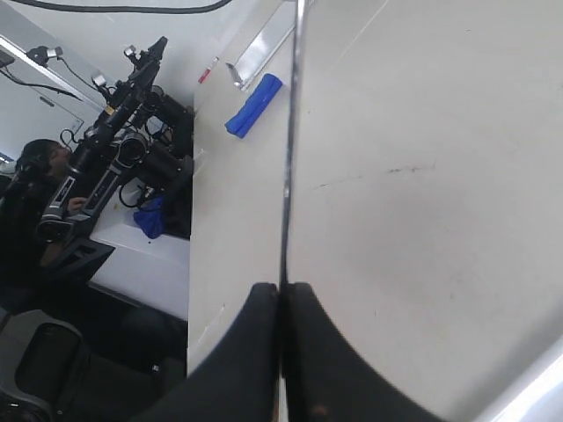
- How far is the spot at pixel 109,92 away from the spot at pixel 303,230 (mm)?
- 754mm.
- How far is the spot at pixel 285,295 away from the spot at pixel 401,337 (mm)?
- 225mm.
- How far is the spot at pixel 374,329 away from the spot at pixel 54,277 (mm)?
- 1241mm.
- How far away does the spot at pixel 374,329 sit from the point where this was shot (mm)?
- 326mm.
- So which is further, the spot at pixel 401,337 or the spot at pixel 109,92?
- The spot at pixel 109,92.
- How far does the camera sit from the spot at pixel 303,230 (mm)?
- 489mm.
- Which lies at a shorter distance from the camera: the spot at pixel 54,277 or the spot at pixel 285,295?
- The spot at pixel 285,295.
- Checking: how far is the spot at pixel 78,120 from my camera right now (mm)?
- 2845mm.
